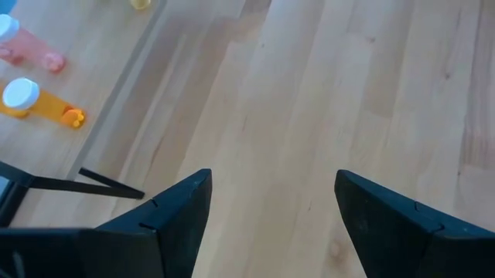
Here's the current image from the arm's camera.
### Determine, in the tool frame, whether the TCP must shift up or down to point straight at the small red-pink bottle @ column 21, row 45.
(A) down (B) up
B

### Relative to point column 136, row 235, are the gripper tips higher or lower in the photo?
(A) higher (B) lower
A

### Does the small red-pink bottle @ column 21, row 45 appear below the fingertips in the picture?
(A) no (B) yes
A

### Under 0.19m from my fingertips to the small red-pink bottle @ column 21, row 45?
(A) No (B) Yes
A

